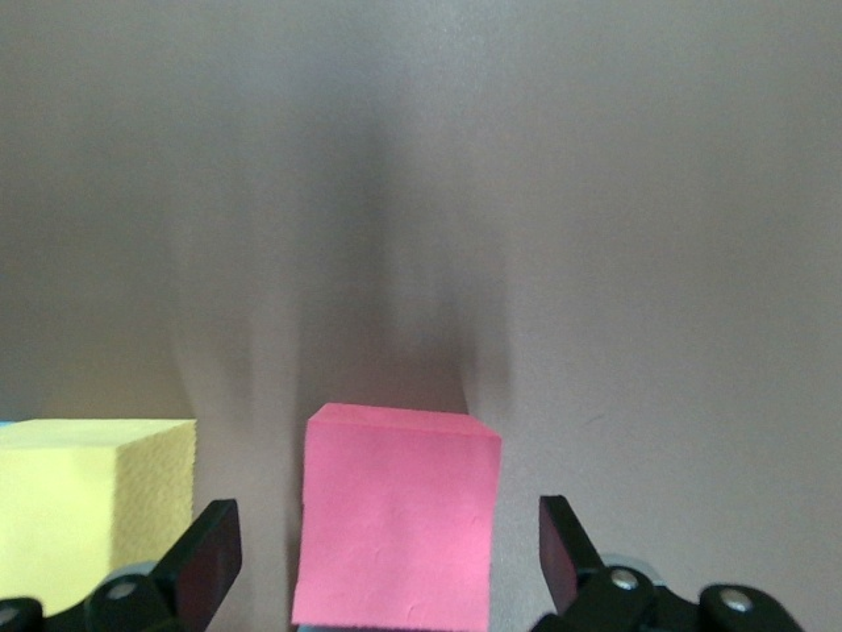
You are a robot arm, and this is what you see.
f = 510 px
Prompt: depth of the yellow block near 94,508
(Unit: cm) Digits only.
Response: 14.5

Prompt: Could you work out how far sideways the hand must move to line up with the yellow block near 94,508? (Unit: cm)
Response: left 8.5

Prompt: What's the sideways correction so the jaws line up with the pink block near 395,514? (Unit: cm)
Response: right 0.2

